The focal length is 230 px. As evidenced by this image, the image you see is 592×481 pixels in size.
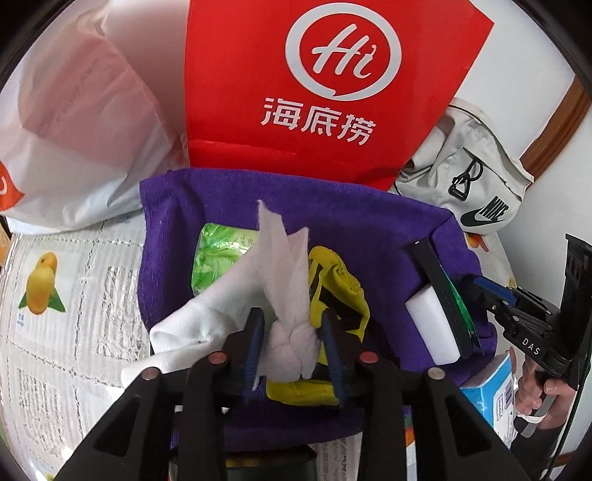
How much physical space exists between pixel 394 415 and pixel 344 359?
0.03m

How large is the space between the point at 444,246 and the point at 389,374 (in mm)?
244

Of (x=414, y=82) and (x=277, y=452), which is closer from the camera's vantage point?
(x=277, y=452)

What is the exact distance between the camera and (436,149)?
0.22m

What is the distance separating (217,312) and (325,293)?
0.08m

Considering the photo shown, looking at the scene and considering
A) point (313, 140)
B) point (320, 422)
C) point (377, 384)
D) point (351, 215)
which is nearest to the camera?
point (377, 384)

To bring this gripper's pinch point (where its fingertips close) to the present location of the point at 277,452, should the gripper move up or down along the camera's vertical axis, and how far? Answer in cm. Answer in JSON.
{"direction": "down", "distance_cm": 8.0}

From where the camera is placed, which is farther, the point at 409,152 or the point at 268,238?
the point at 409,152

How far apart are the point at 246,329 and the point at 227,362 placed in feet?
0.08

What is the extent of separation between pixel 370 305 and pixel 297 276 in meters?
0.11

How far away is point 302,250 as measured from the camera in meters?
0.13

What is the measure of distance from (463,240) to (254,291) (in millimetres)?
274

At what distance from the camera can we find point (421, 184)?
259mm

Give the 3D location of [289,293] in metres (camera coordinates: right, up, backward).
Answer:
(-0.001, -0.019, -0.116)

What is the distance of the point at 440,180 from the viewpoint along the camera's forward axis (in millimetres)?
237

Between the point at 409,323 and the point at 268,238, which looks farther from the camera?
the point at 409,323

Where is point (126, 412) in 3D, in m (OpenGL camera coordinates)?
(-0.053, -0.050, -0.045)

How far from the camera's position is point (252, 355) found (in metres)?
0.08

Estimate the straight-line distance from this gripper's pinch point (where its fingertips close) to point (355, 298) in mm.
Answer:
54

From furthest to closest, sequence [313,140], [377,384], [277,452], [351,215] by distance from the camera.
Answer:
[351,215], [313,140], [277,452], [377,384]

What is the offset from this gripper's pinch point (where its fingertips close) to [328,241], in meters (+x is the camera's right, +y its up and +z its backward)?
(0.034, 0.050, -0.085)

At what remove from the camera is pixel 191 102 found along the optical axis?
13.8cm

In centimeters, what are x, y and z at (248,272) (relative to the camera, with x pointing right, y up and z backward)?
(-2.3, -0.8, -11.6)

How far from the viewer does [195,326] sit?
93mm

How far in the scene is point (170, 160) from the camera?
0.608 ft

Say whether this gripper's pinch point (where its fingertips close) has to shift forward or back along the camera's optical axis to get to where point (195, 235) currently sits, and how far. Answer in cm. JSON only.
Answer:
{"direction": "forward", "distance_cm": 3.8}

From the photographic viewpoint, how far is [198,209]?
0.17 metres
